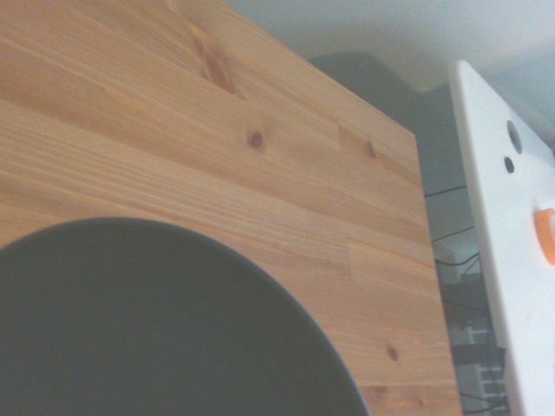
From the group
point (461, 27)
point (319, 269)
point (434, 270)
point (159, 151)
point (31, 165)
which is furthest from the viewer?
point (461, 27)

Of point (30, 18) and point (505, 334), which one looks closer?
point (30, 18)

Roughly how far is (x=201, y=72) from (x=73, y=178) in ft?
0.498

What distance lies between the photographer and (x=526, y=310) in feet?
2.486

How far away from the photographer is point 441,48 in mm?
943

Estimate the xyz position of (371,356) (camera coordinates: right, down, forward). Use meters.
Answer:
(0.089, 0.132, 0.487)

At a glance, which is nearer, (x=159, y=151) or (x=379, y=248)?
(x=159, y=151)

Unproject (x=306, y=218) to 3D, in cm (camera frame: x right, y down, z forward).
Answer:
(2.8, 0.4, 46.9)

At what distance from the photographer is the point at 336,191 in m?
0.518

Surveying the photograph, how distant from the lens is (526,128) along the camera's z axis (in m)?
1.073

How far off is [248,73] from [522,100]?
2.767 ft

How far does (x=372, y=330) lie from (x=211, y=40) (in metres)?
0.300

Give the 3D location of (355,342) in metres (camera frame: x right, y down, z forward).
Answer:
(0.072, 0.116, 0.473)

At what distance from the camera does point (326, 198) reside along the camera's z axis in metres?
0.502

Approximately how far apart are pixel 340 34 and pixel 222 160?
58.4cm

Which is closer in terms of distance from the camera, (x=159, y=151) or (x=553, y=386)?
(x=159, y=151)

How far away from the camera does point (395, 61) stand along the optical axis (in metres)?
0.979

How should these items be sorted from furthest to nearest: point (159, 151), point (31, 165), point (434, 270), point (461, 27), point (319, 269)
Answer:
point (461, 27)
point (434, 270)
point (319, 269)
point (159, 151)
point (31, 165)

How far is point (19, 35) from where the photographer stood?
30.6 centimetres

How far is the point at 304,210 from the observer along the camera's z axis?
0.472 metres

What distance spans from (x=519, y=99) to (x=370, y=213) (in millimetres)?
713

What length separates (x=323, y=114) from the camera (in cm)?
53.8
